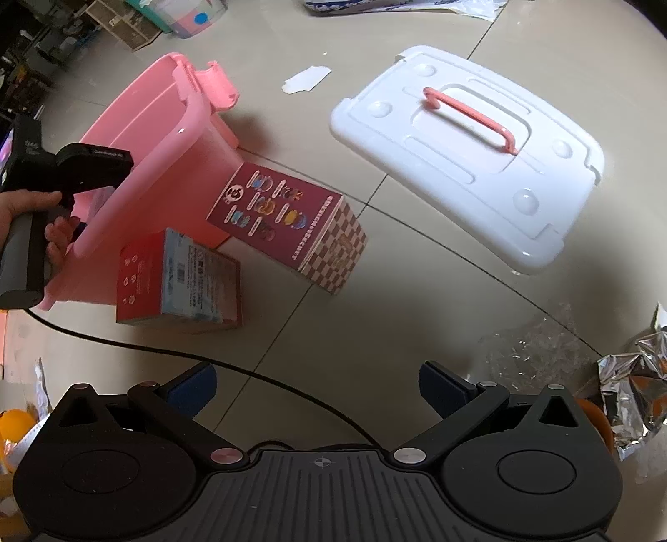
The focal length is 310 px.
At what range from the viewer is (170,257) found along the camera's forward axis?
0.23 metres

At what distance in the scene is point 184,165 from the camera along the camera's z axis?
0.21 meters

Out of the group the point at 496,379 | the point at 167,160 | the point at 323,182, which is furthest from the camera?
the point at 323,182

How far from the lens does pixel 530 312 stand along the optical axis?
8.77 inches

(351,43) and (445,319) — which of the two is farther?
(351,43)

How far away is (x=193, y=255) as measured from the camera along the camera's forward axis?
254 mm

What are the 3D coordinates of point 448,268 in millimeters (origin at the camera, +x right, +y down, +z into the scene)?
(113, -21, 256)

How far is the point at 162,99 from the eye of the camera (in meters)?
0.28

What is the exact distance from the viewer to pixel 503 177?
23.6 centimetres

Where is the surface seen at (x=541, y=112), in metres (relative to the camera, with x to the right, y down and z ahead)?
(0.238, -0.191, 0.227)

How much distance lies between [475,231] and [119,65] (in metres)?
1.27

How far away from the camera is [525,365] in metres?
0.22

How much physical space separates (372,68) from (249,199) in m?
0.27

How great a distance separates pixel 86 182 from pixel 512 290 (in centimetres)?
39.9

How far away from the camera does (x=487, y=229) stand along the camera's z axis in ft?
0.77

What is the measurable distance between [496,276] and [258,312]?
22.9 centimetres

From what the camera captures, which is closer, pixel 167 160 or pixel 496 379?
pixel 167 160

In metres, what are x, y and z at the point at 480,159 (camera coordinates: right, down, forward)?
(0.153, -0.125, 0.248)

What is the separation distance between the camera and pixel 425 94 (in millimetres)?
252

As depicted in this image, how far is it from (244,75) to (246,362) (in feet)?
1.46

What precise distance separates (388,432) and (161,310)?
0.21 meters

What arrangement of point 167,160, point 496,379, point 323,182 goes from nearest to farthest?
point 167,160, point 496,379, point 323,182
